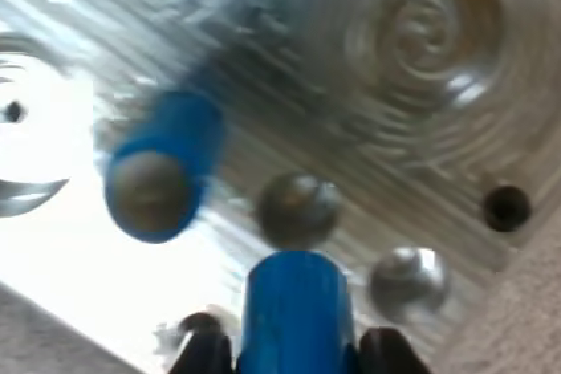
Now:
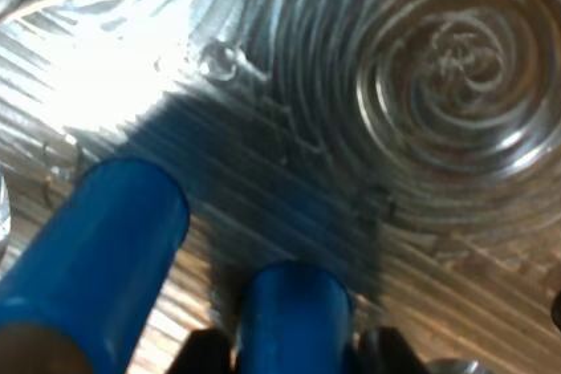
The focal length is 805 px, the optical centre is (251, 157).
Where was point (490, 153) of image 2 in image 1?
[440, 94]
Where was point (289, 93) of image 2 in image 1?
[303, 47]
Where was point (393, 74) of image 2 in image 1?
[375, 35]
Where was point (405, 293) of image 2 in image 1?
[378, 197]
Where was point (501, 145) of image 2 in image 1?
[448, 88]
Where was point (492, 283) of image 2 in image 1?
[440, 189]
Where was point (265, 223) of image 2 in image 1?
[280, 143]
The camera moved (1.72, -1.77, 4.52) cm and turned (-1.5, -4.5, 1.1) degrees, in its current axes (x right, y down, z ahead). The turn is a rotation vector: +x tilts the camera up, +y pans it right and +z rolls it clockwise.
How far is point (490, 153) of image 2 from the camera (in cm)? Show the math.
Same point in image 1: (440, 94)
Lens distortion: small
Without the rotation = (440, 94) rotated by (1.5, 4.5, -1.1) degrees = (507, 67)
Disparity in y = 67 - 153 = -86 px
Pixels from centre = 67 - 157 = -90 px
Depth = (focal length × move down - pixels from centre × move ahead) / disparity = (805 × (-1.77) - (-90) × 4.52) / (-86) = (-1424.85 - (-406.8)) / (-86) = -1018.05 / (-86) = 11.8 cm
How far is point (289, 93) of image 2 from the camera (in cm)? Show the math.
Same point in image 1: (303, 47)
Lens distortion: small
Without the rotation = (303, 47) rotated by (1.5, 4.5, -1.1) degrees = (365, 23)
Disparity in x = 365 - 289 = 76 px
Pixels from centre = 365 - 251 = 114 px
Depth = (focal length × move right - pixels from centre × move ahead) / disparity = (805 × 1.72 - 114 × 4.52) / 76 = (1384.6 - 515.28) / 76 = 869.32 / 76 = 11.4 cm
